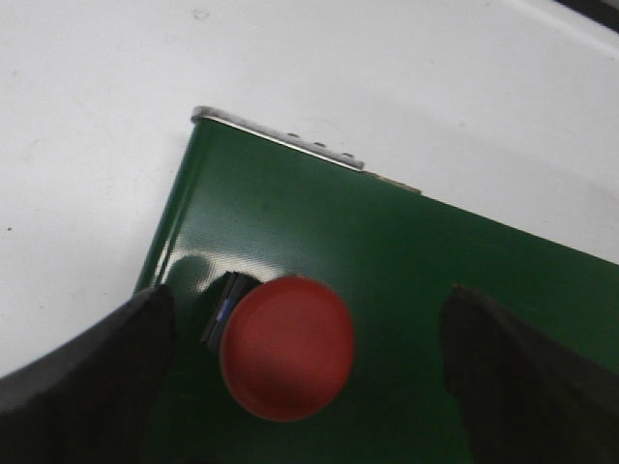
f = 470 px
Can you estimate how wide the red button at (x=286, y=352) actually is? (in inches) Number only.
1.6
How far away from the viewer does the red button at (x=286, y=352) sit? (in inches) Number only.
5.5
